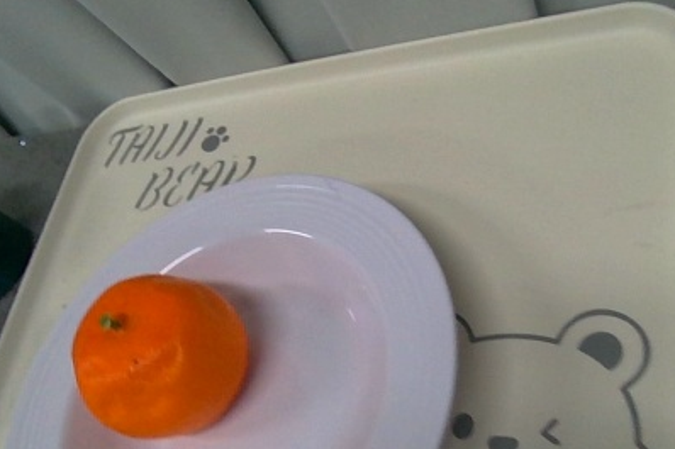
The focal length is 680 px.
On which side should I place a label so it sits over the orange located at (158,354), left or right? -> Left
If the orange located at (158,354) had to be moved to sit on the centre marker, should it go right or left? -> Right
